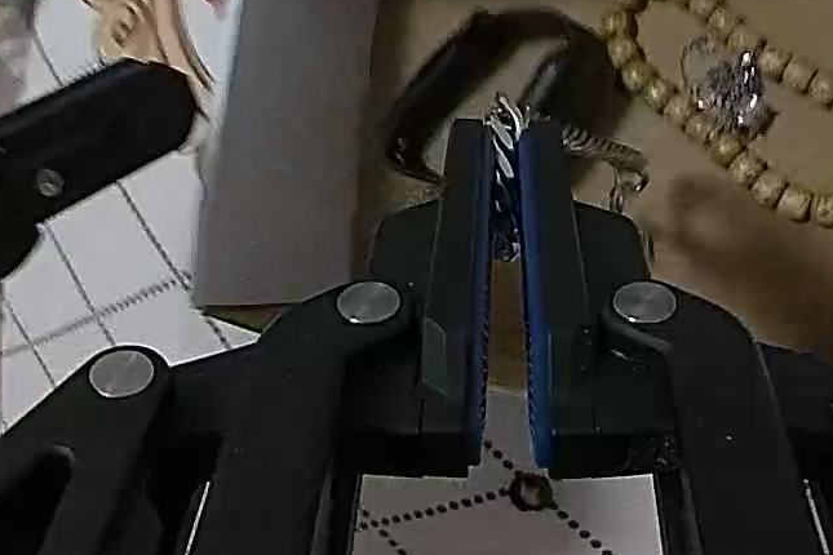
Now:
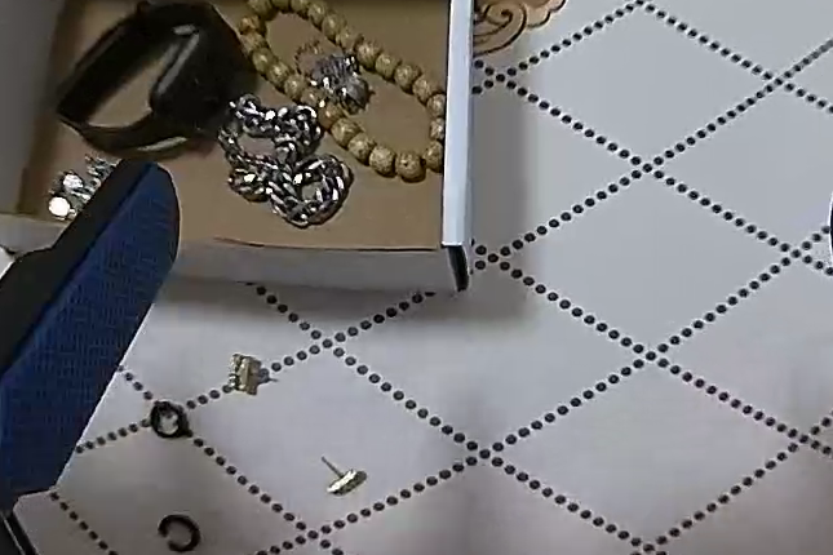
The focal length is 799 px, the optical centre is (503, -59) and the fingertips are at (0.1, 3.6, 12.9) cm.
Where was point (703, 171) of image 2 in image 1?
out of view
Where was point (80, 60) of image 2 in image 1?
[406, 88]
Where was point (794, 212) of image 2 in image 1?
out of view
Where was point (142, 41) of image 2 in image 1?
[481, 57]
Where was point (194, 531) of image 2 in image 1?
out of view
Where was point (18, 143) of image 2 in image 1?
[340, 189]
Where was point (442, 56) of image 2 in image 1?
out of view
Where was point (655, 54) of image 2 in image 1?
out of view
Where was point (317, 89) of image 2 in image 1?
[707, 115]
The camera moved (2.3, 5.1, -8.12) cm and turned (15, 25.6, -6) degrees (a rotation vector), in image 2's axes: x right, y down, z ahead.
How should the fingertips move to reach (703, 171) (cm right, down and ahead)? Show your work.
In image 1: out of view, so can't triangulate
Estimated depth ≈ 27.3 cm
Right of the camera ≈ 7.2 cm
Down from the camera ≈ 8.3 cm
Offset = (right, down, depth) − fingertips = (7.2, 8.3, 27.3) − (0.1, 3.6, 12.9) = (7.1, 4.7, 14.4) cm
Would the fingertips close on that exact spot? no
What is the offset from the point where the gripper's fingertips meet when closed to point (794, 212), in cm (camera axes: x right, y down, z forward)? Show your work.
In image 1: out of view, so can't triangulate
Estimated depth ≈ 26.3 cm
Right of the camera ≈ 10.5 cm
Down from the camera ≈ 9.8 cm
Offset = (right, down, depth) − fingertips = (10.5, 9.8, 26.3) − (0.1, 3.6, 12.9) = (10.4, 6.2, 13.4) cm
Would the fingertips close on that exact spot? no
